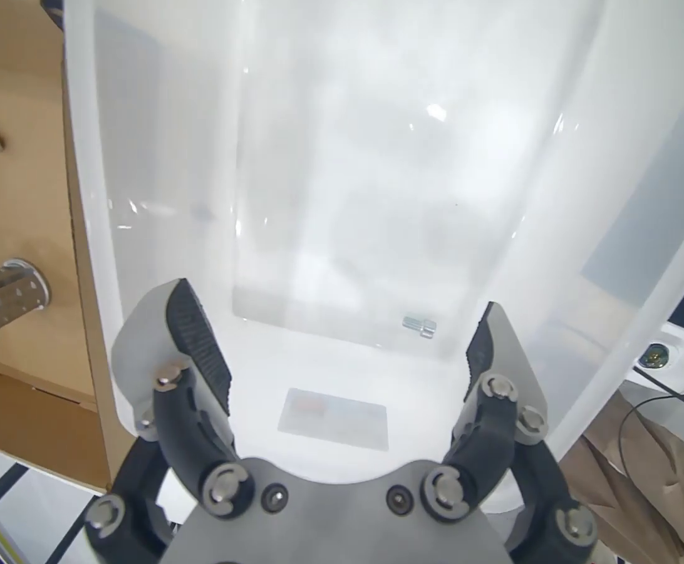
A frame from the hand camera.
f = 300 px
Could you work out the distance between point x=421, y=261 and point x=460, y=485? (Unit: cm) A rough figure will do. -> 17
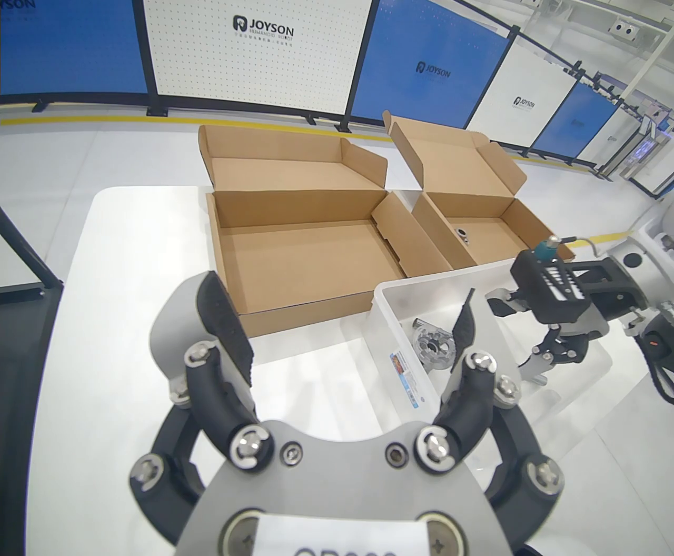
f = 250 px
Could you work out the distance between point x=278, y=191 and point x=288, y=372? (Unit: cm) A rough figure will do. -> 29
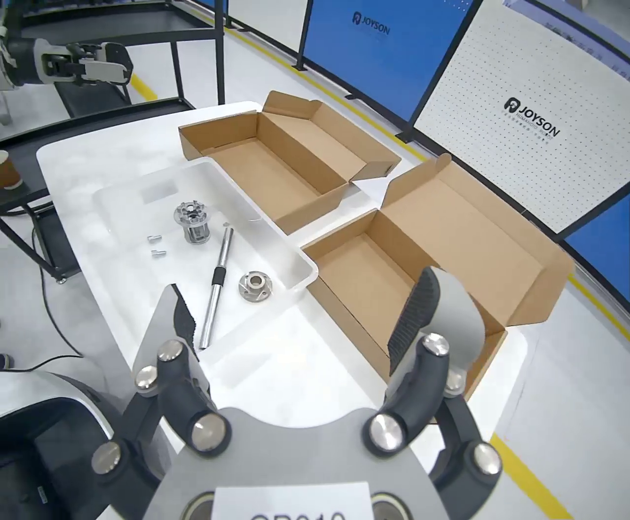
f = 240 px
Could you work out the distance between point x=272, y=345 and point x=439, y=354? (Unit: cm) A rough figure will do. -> 31
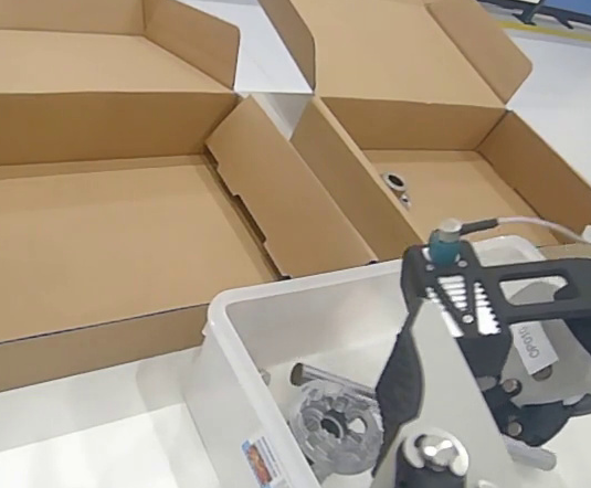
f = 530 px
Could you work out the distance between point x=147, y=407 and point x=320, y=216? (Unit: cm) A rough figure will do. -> 20
